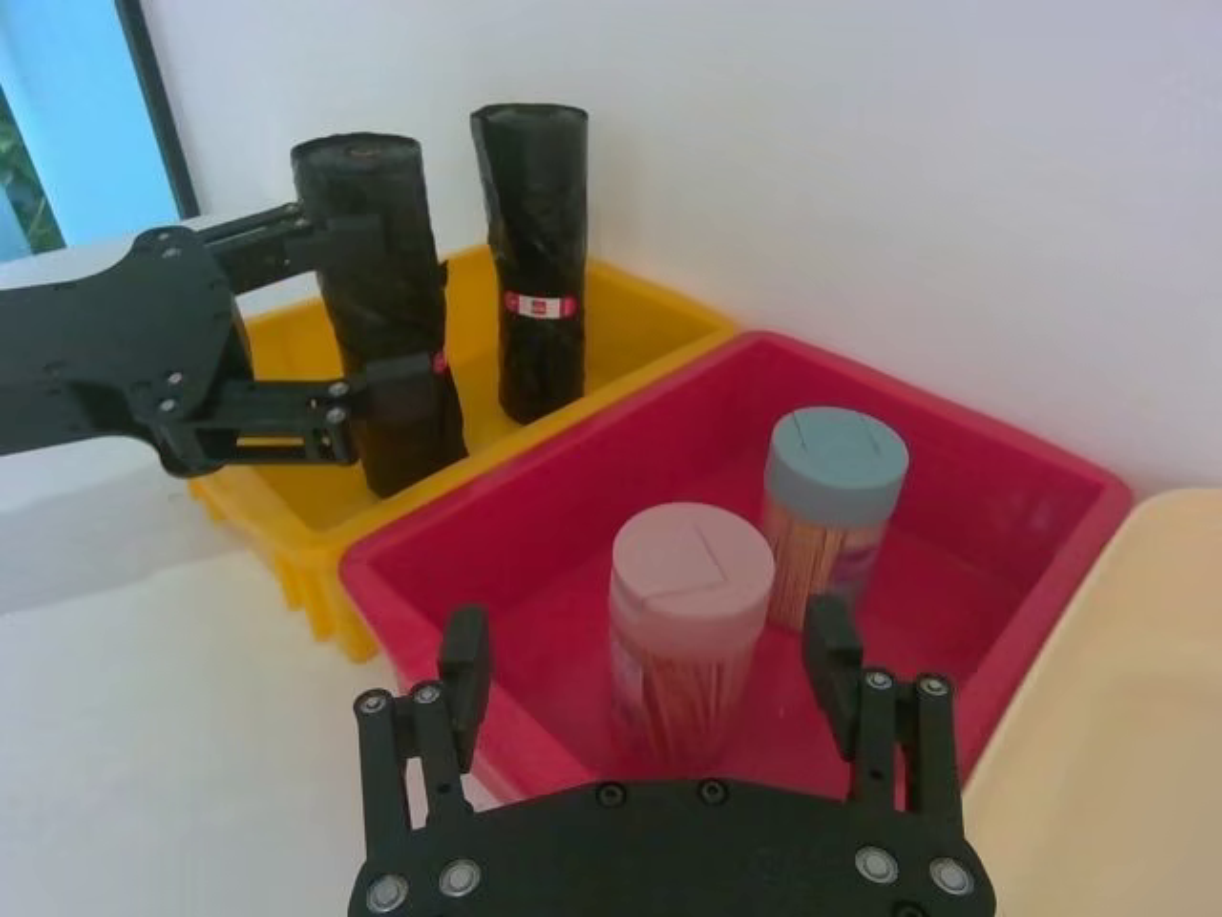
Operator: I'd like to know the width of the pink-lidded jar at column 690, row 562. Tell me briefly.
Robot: Something like 42 millimeters.
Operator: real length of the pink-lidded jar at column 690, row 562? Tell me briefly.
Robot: That's around 84 millimeters.
